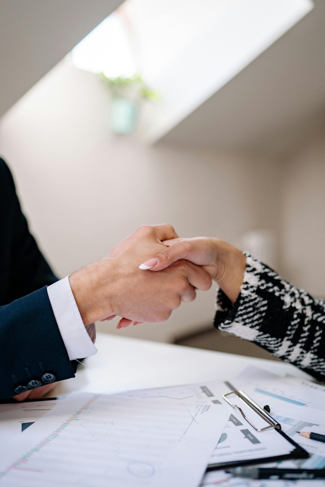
Straight-line distance, the metal clipboard clip near (253,407) to the teal plant pot near (123,115): 1.07 metres.
From the lens, the white dress shirt cuff near (69,320) is about 0.46 metres away.
The point at (309,15) and the white dress shirt cuff near (69,320) are 1.05 metres apart.
In this image, the depth of the teal plant pot near (123,115) is roughly 1.30 metres.
